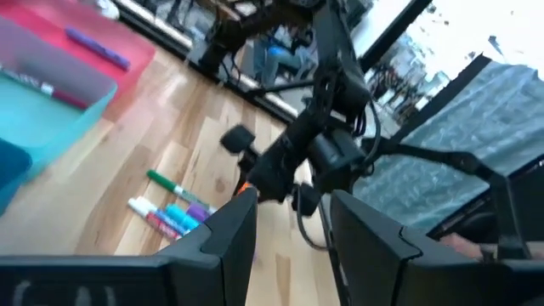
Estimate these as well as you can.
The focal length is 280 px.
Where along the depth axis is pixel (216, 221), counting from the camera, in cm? 7.5 centimeters, roughly.
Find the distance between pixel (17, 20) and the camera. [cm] It's about 46.6 centimeters away.
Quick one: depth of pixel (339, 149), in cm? The depth is 37.1 centimeters.
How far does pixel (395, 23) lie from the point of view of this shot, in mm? I'd say 713 millimeters.
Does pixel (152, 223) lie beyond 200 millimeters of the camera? yes
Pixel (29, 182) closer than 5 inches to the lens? no
